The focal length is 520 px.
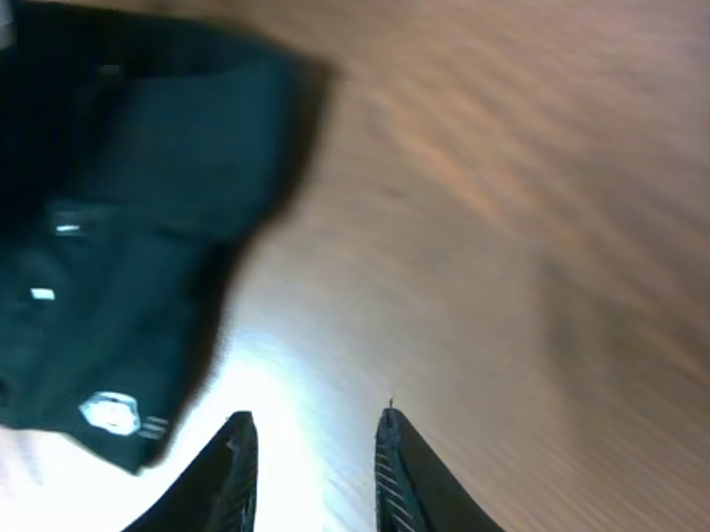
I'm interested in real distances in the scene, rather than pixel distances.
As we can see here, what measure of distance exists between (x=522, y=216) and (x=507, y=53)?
0.084 meters

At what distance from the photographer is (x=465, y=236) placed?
0.246 meters

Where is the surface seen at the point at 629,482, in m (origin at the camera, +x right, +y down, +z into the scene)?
(0.112, 0.089, 0.219)

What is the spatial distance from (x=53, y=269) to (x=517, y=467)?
0.729 ft

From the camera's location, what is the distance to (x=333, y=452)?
237 mm

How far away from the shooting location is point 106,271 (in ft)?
0.732

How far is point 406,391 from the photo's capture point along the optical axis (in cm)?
23.8

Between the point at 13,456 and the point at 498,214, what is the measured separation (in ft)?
0.912

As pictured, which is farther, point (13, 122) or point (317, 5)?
point (317, 5)

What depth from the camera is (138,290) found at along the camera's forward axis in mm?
224

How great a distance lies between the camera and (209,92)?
0.237 metres

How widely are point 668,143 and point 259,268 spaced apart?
19.8 centimetres

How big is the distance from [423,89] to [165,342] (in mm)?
177

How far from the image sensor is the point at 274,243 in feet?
0.849

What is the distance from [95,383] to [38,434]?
0.235 feet

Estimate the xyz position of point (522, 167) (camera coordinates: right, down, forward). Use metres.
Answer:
(0.078, -0.047, 0.248)

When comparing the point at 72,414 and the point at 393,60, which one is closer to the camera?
the point at 72,414

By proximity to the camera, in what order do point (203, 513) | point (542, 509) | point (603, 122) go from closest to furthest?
point (203, 513)
point (542, 509)
point (603, 122)

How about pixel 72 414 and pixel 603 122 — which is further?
pixel 603 122

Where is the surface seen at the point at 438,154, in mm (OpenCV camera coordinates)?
(40, -55, 255)

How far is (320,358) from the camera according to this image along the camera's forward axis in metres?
0.246

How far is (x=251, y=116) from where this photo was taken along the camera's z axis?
0.766 feet

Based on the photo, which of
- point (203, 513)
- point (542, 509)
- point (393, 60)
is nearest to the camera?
point (203, 513)
